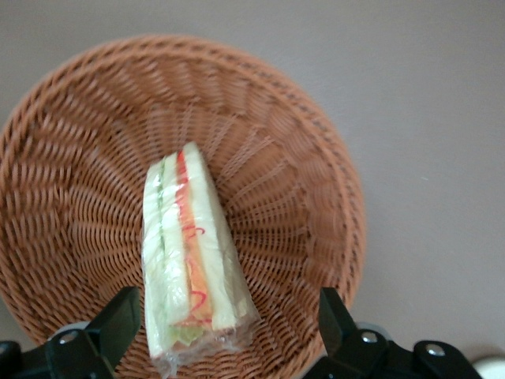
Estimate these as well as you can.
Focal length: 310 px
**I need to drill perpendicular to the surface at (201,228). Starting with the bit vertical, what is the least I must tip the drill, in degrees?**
42°.

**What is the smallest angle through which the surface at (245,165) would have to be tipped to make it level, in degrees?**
5°.

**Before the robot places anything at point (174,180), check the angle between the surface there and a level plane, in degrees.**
45°.

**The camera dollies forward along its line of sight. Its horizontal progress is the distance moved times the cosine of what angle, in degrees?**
81°.

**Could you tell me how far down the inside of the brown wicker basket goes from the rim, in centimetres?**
4.6 centimeters.

